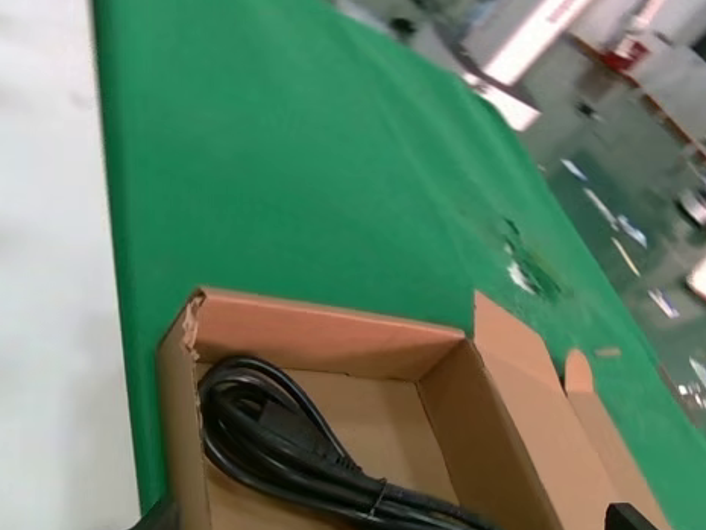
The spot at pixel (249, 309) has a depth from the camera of 28.0 cm.
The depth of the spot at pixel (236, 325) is 28.6 cm.
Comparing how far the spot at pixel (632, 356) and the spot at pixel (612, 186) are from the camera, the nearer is the spot at pixel (632, 356).
